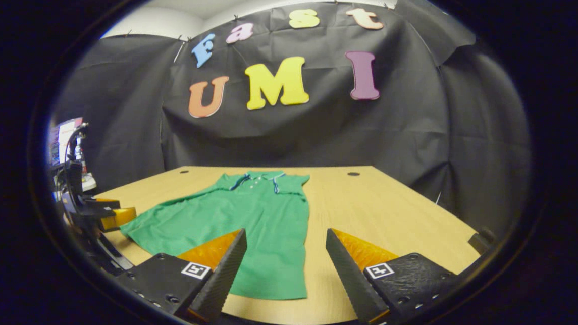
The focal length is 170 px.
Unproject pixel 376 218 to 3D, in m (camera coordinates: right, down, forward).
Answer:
(0.193, 0.141, 0.301)

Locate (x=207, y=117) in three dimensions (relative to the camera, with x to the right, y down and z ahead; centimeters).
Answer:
(-50.8, -31.8, 88.1)

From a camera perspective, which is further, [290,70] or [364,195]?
[290,70]

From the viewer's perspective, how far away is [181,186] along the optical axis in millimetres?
552

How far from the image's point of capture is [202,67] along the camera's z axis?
88.3 centimetres

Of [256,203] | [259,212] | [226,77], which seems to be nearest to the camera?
[259,212]

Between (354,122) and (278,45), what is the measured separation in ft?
2.260

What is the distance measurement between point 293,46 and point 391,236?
3.432 feet

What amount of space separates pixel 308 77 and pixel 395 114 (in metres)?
0.484

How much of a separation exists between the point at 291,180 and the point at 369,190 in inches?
11.10

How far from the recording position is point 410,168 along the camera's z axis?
622mm

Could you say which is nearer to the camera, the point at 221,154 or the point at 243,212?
the point at 243,212

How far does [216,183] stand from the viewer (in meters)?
0.562

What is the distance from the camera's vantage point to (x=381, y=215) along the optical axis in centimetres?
30.9

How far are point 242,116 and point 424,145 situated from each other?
3.199 ft

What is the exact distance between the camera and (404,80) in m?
0.564

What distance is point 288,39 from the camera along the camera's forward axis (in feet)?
2.311

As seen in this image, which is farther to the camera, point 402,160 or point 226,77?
point 226,77

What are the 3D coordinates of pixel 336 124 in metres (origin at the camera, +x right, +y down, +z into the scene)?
(0.237, -0.210, 0.756)

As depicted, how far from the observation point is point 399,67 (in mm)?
552

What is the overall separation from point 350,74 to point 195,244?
2.995 feet

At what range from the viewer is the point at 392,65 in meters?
0.563

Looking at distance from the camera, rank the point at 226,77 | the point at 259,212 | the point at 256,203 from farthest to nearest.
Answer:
1. the point at 226,77
2. the point at 256,203
3. the point at 259,212
